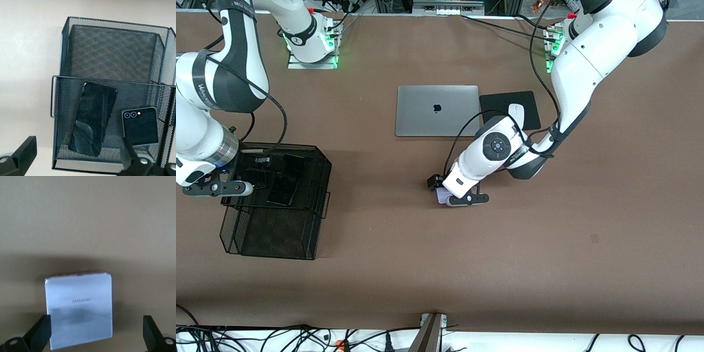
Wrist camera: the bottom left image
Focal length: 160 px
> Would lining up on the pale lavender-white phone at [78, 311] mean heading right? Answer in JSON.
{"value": false}
